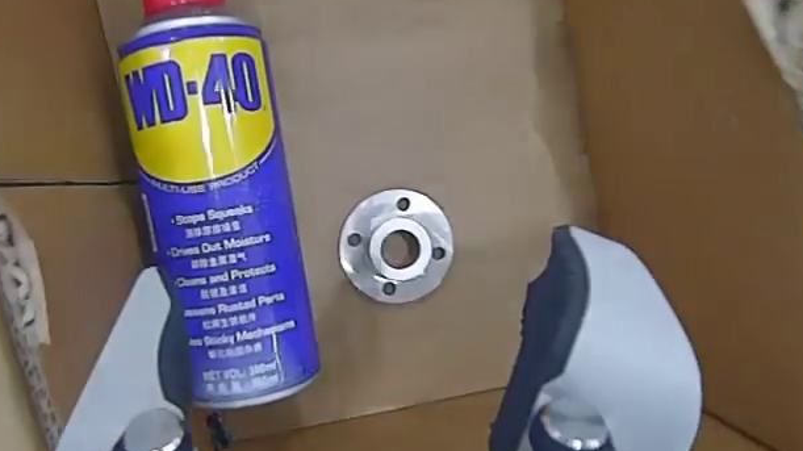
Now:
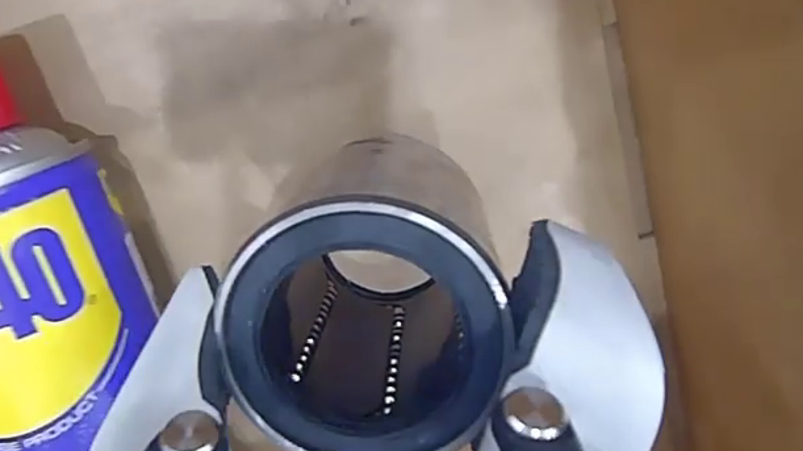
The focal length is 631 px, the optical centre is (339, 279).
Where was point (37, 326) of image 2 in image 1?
[234, 109]
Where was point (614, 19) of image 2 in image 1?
[563, 16]
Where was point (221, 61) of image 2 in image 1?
[335, 11]
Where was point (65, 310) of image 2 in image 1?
[249, 105]
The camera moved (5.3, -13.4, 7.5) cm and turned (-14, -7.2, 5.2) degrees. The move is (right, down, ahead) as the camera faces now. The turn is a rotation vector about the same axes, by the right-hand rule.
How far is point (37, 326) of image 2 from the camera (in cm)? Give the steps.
Same point in image 1: (234, 109)
Lens distortion: small
Without the rotation = (234, 109) rotated by (14, 7.2, -5.2) degrees = (284, -60)
Shift in y = -60 − 326 = -386 px
Pixels from centre = -60 − 279 = -339 px
Depth = (focal length × move down − pixels from centre × move ahead) / shift = (631 × (-13.4) − (-339) × 7.5) / (-386) = (-8455.4 − (-2542.5)) / (-386) = -5912.9 / (-386) = 15.3 cm
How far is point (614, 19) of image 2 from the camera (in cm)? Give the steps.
Same point in image 1: (563, 16)
Lens distortion: too large to triangulate
Depth by eye ≈ 16.8 cm
